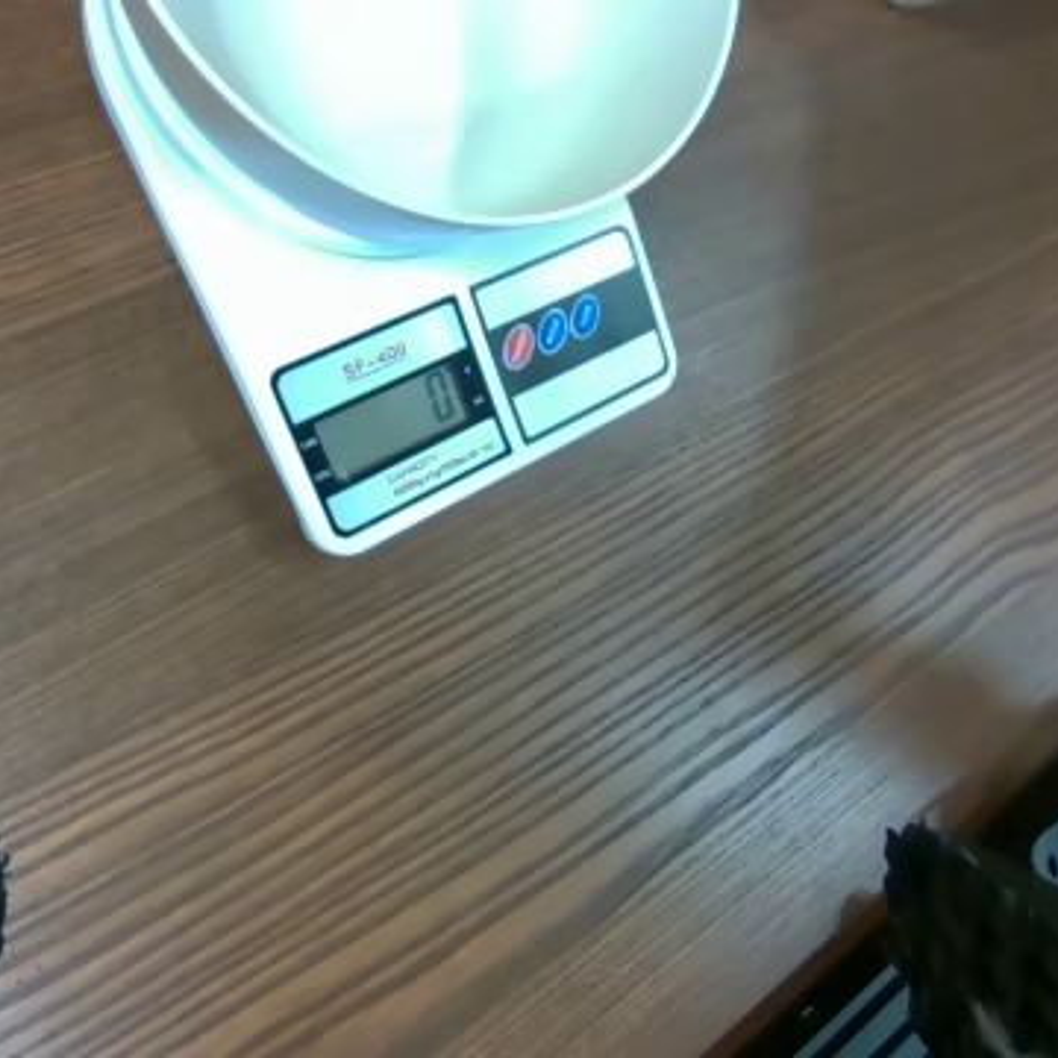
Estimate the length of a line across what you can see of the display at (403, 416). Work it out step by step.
Physical span ≈ 4.7 cm
Opposite edges: (328, 454), (457, 390)
Span in pixels = √((457 − 328)² + (454 − 390)²) = 144 px
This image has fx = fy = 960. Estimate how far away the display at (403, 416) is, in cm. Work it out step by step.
Distance = focal length × physical span / span in pixels = 960 × 4.7 / 144 = 31.3 cm
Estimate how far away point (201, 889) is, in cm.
29.1
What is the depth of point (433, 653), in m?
0.324
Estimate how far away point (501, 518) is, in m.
0.335
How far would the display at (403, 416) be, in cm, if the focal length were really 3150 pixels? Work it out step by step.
Distance = focal length × physical span / span in pixels = 3150 × 4.7 / 144 = 102.8 cm
